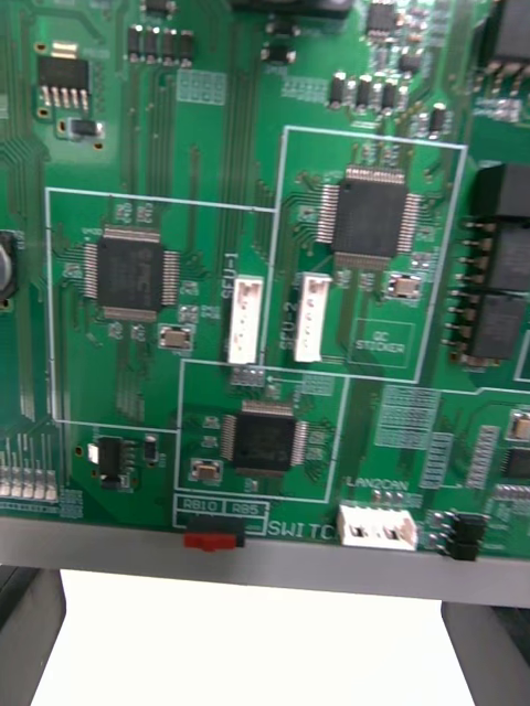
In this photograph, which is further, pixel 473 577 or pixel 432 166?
pixel 473 577

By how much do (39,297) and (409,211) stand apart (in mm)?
56

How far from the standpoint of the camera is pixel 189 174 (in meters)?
0.061

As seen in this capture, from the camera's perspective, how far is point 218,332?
6.7cm

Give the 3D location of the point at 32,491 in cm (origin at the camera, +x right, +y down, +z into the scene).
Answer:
(-4.0, 2.4, 7.6)

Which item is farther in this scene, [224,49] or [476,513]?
[476,513]

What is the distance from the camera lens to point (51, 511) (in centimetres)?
7.7

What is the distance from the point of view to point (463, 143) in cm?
5.9

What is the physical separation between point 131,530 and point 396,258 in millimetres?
65

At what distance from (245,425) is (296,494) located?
0.054ft

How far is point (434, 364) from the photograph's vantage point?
6.9 cm

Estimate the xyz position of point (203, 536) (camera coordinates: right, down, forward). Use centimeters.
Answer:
(-0.9, 3.0, 7.2)

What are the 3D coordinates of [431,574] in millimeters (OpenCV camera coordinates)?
(32, 41, 80)

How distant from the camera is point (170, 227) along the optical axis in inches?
2.47

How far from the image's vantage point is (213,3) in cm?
5.5

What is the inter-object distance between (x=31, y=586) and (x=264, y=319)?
67 mm

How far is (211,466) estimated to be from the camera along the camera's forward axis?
73 millimetres

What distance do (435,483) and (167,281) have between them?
2.22 inches

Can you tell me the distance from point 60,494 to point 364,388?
0.056 metres

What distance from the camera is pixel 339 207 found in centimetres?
6.1
